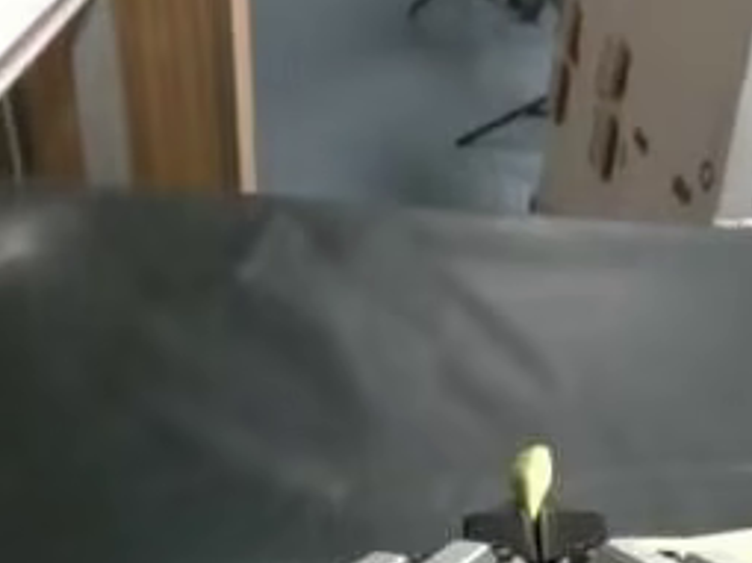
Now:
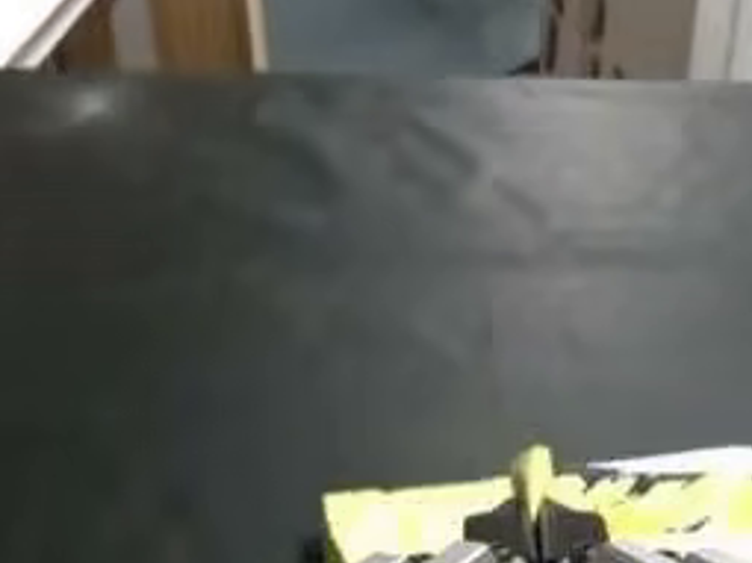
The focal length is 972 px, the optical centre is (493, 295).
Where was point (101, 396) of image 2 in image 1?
out of view
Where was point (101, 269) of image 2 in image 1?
out of view
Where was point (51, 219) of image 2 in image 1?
out of view
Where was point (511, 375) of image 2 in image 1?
out of view
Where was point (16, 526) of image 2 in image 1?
out of view
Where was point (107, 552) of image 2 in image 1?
out of view
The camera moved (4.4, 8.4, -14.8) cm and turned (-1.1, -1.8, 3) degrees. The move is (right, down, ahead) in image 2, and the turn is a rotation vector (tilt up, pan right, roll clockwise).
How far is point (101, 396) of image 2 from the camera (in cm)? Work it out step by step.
In image 1: out of view, so can't triangulate
Depth ~ 33.7 cm
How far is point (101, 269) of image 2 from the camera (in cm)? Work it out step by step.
In image 1: out of view, so can't triangulate
Depth ~ 40.0 cm
